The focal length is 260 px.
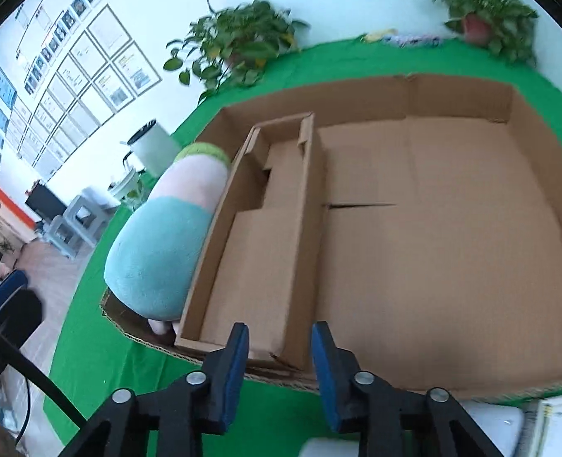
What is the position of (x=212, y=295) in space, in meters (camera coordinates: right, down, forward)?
(-0.055, 0.052, 0.193)

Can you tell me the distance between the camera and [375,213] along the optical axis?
239mm

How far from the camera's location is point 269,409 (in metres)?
0.164

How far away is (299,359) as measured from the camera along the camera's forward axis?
6.12 inches

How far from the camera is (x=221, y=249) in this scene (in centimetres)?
21.8

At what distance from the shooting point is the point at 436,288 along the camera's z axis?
0.172 m

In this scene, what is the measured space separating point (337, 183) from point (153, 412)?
0.891ft

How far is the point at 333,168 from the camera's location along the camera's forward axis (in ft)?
0.990

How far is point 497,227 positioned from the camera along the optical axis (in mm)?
177

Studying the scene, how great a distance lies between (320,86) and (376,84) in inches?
3.03

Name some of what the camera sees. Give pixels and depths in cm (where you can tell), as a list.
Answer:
- narrow cardboard divider (279, 241): 20.3 cm
- printed booklet (553, 444)

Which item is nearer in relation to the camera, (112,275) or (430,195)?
(112,275)

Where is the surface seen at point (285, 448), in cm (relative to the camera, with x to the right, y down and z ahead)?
(0.4, 16.4, 13.9)

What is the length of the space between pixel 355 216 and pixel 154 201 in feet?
0.620

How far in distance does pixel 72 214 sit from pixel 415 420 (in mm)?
3057

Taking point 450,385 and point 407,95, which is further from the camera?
point 407,95

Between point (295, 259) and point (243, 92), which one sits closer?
point (295, 259)

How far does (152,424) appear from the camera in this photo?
0.183 ft
